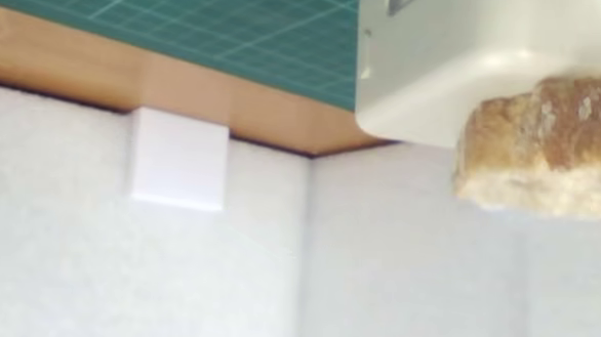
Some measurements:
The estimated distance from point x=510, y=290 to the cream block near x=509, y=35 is 0.286 metres.
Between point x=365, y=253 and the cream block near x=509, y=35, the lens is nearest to the cream block near x=509, y=35.
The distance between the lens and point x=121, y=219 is 0.552 metres.
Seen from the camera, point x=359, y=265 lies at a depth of 0.608 metres.
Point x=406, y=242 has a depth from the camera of 0.575 metres.
